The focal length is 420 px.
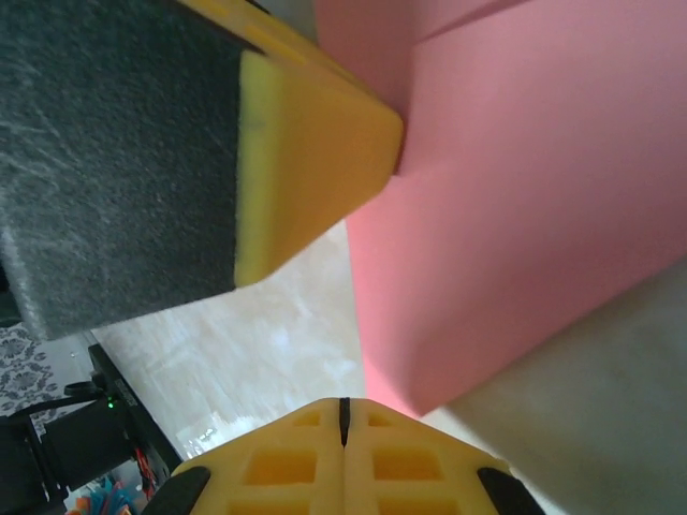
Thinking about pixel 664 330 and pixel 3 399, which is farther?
pixel 3 399

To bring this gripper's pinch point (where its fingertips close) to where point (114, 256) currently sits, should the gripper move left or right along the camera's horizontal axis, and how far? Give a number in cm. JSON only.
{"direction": "left", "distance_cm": 3.0}

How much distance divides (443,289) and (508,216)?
0.070 feet

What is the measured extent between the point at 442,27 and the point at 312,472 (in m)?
0.076

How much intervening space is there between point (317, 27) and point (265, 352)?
0.356ft

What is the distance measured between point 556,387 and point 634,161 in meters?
0.040

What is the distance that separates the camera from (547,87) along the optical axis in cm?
6.1

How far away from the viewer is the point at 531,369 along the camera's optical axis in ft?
0.253

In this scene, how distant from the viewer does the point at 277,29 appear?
78mm

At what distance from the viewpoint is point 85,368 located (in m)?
0.612

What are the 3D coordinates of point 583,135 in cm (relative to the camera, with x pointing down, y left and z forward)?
(-1.8, -3.4, 6.0)

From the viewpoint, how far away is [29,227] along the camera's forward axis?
4.8 cm

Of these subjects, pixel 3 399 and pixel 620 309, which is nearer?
pixel 620 309

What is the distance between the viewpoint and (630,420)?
0.219ft

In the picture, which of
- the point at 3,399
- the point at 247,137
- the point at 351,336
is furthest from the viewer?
the point at 3,399

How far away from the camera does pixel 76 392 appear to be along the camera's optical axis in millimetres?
402

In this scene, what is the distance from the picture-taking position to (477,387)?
8.8 centimetres

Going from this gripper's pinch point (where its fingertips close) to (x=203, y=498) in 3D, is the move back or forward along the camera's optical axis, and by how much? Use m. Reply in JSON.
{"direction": "back", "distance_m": 0.037}

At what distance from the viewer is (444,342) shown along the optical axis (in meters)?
0.091

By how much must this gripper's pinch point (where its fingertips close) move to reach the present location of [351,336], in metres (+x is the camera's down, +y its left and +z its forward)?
(-0.015, -0.001, 0.021)

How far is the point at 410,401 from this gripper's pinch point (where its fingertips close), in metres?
0.019

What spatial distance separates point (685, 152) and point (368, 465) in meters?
0.060

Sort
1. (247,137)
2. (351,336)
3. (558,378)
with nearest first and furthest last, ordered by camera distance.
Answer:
(247,137), (558,378), (351,336)

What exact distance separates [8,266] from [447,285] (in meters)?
0.071

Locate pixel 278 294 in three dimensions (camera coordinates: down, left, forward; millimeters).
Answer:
(10, 21, 136)

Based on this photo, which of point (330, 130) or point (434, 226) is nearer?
point (330, 130)

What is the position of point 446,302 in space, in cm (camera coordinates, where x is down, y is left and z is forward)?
(0.8, -2.1, 8.7)
